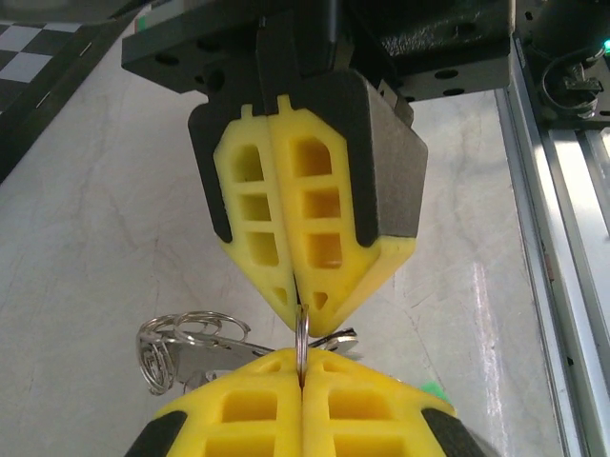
[request] Looking at this photo, is the point at [397, 415] farther from the camera than the point at [331, 186]?
[reply] No.
[request] how far away is the point at [210, 24] from the camera in this shot
In centimetres, please.
[reply] 9.2 cm.
[request] Is the point at [507, 227] more remote from the camera than the point at [532, 395]?
[reply] Yes.
[request] How far away from the viewer does the point at [293, 62] sit, in centimetres?
[reply] 8.1 cm.
